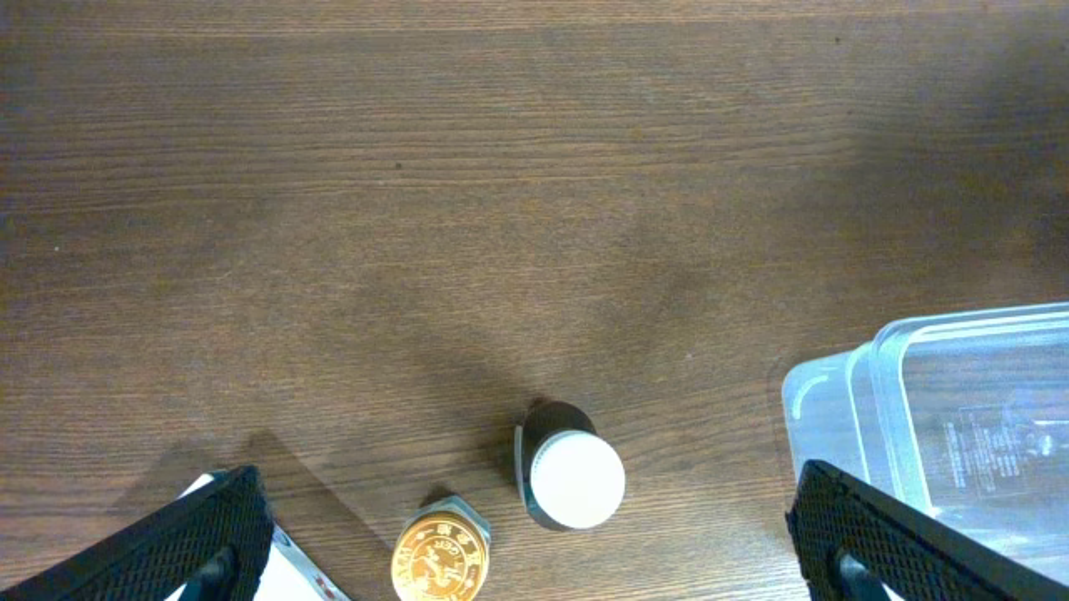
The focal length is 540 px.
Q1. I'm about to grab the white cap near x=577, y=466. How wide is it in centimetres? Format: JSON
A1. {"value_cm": 3.0}

